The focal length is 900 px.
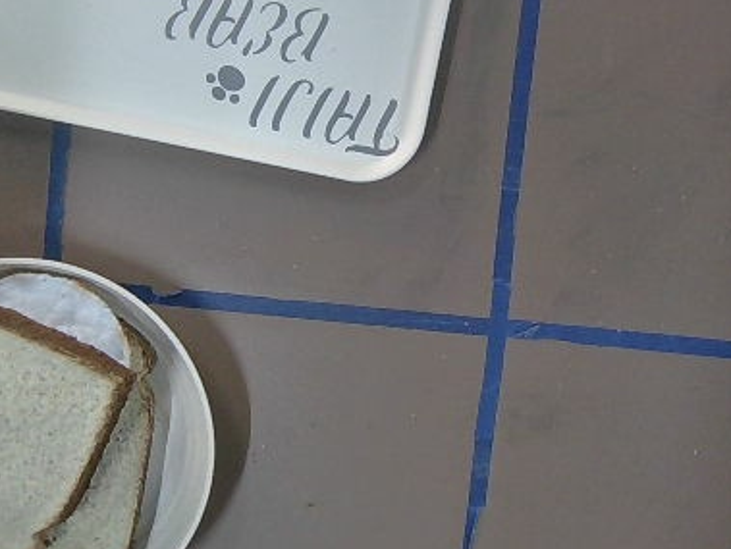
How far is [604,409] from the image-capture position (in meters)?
0.49

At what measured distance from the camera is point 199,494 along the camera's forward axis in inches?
19.06

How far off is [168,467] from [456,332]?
17.6cm

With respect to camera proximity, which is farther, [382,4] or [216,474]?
[216,474]

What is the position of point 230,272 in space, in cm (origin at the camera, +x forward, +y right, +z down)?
(49.5, -7.3, -0.1)

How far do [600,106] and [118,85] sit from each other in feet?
0.85

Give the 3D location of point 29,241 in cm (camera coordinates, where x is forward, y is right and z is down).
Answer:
(50.0, -18.2, -1.8)

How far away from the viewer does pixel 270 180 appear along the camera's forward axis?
0.49 m

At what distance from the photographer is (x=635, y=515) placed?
49.7cm

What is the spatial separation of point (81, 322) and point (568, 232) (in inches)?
10.33

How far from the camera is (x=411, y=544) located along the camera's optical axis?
19.86 inches

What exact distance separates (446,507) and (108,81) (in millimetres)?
296

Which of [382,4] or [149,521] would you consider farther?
[149,521]

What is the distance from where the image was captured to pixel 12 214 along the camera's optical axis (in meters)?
0.50

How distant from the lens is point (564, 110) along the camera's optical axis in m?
0.48

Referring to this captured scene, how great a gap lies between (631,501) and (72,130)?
14.50 inches

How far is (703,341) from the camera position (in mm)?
485

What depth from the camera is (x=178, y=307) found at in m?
0.50

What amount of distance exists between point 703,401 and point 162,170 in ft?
1.06

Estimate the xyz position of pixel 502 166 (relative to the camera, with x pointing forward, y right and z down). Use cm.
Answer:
(48.1, 7.4, -5.9)
